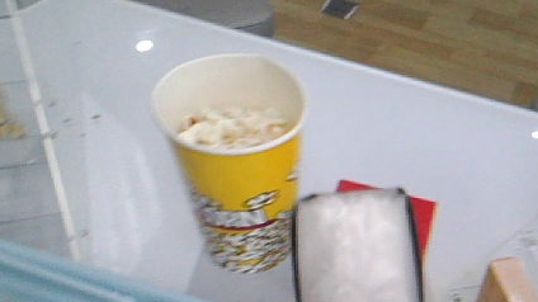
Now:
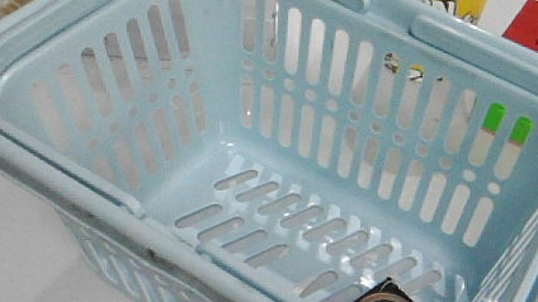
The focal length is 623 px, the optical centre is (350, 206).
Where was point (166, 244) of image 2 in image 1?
out of view
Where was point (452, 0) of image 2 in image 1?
[257, 208]
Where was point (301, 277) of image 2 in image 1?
out of view
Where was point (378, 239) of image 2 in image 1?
out of view
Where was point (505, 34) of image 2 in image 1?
hidden
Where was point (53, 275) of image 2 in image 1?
out of view
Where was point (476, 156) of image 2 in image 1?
out of view
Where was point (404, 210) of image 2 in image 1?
out of view
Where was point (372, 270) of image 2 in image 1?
out of view
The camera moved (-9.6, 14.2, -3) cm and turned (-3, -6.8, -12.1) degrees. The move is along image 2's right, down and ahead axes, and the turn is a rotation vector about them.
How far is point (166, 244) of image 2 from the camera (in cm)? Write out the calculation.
Same point in image 1: out of view, so can't triangulate
Estimated depth ≈ 26.3 cm
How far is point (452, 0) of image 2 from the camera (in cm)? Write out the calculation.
Same point in image 1: (257, 208)
Lens distortion: small
With the camera's turn undone = (257, 208) rotated by (3, 6.8, 12.1) degrees = (336, 164)
Shift in y = 164 − 0 = 164 px
Pixels from centre = 164 − 206 = -42 px
Depth = (focal length × move down − pixels from centre × move ahead) / shift = (623 × 14.2 − (-42) × (-3)) / 164 = (8846.6 − 126) / 164 = 8720.6 / 164 = 53.2 cm
